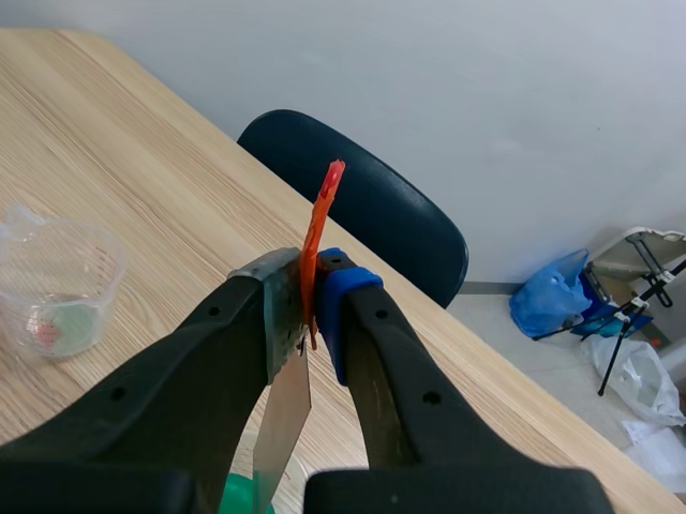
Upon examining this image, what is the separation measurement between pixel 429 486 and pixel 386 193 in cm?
63.8

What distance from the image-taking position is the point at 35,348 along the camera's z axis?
1.125 feet

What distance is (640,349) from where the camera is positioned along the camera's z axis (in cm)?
164.1

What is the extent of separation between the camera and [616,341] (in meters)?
1.76

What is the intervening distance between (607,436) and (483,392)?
145.5 centimetres

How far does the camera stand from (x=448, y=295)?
617 millimetres

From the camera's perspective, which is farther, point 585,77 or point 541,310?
point 541,310

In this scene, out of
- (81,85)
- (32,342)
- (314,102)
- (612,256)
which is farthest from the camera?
(612,256)

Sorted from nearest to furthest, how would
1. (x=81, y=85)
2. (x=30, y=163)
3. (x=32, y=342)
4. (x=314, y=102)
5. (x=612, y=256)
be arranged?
(x=32, y=342) → (x=30, y=163) → (x=81, y=85) → (x=314, y=102) → (x=612, y=256)

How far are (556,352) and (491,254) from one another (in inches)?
22.68

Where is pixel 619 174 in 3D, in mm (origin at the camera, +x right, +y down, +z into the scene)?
(982, -293, 1511)

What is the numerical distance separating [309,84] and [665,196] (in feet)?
5.15

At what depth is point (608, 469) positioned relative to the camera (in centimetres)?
51.2

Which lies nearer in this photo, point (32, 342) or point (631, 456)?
point (32, 342)

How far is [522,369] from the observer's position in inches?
66.40

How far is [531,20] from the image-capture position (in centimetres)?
98.9

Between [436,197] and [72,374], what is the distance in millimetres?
1168

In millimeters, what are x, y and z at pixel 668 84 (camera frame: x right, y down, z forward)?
(966, -517, 1254)

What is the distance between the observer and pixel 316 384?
1.426ft

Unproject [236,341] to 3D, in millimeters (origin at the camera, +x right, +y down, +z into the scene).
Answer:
(-24, 18, 88)

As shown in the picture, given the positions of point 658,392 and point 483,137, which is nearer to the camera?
point 483,137

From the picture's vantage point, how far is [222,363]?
8.3 centimetres

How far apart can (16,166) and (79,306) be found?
0.29 metres
